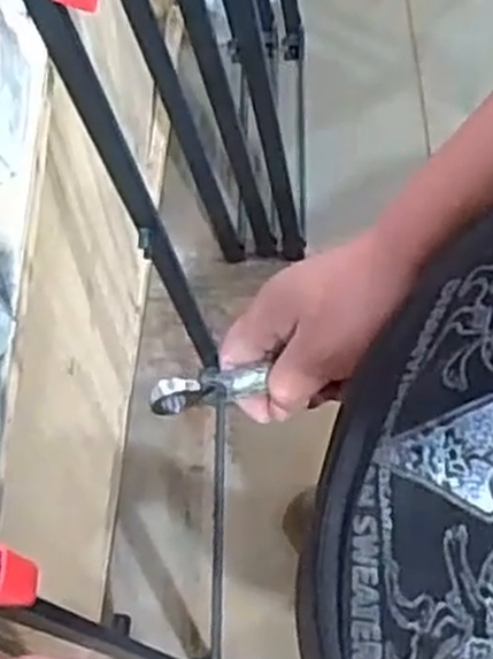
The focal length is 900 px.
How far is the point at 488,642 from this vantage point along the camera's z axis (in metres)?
0.269

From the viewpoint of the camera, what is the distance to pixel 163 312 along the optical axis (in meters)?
1.556

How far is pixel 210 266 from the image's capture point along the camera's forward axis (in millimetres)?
1623

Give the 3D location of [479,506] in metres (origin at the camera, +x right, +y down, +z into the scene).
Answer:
(0.073, 0.056, 0.284)

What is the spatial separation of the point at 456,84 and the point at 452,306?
5.299ft

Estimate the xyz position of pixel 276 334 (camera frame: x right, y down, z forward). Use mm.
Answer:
(16, 3, 491)

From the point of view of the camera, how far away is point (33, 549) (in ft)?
3.453

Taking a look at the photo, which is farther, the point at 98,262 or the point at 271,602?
the point at 271,602

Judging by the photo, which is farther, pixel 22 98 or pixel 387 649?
pixel 22 98

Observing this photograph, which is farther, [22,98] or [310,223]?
[310,223]

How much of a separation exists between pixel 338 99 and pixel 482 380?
1.745 meters

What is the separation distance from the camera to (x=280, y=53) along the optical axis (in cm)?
185.4

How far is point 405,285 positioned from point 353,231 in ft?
4.077

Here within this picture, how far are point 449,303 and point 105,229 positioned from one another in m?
0.980

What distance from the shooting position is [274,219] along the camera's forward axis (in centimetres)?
152.1

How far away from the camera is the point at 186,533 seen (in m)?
1.372

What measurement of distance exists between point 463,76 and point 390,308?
1.516m

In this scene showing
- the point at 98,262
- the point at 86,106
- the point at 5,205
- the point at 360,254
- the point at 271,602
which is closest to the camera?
the point at 360,254

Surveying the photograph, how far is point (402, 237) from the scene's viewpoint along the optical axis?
45.9 centimetres

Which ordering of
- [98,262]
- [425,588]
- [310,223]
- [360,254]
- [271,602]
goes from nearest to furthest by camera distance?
[425,588] → [360,254] → [98,262] → [271,602] → [310,223]

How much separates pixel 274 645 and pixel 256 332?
96.8cm

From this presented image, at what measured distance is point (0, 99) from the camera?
72.9 centimetres

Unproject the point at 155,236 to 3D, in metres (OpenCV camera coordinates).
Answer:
(-0.112, -0.114, 1.108)
